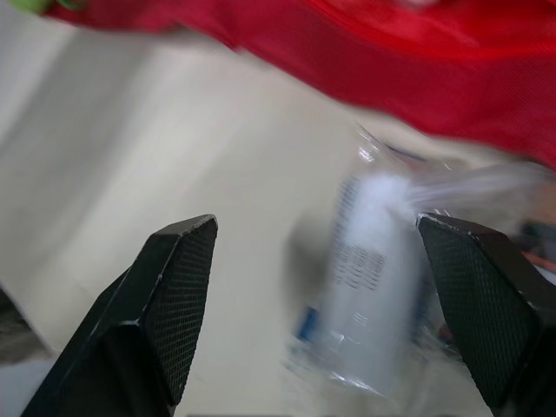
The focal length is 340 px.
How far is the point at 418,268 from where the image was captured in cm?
11.1

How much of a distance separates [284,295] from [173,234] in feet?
0.199

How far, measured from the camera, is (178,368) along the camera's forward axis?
6.9 cm

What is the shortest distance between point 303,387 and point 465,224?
0.074 m

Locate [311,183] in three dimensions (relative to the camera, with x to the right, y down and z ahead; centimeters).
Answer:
(1.2, -1.0, 13.3)

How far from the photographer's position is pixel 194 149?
159mm

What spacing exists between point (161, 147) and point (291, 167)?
7.0 cm

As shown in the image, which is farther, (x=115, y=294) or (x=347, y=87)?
(x=347, y=87)

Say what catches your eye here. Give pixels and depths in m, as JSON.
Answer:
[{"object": "bagged bottle", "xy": [370, 286], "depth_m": 0.115}]

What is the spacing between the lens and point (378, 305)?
0.113 m

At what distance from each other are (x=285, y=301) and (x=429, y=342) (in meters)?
0.049

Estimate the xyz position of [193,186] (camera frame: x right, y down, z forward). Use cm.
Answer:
(-3.9, -1.0, 15.2)

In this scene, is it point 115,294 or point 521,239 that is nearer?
point 115,294

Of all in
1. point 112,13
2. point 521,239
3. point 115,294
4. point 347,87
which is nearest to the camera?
point 115,294

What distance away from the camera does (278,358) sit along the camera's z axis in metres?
0.117

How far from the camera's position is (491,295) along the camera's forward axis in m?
0.066

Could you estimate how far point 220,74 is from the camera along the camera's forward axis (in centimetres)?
16.7

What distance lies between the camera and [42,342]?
6.06 inches
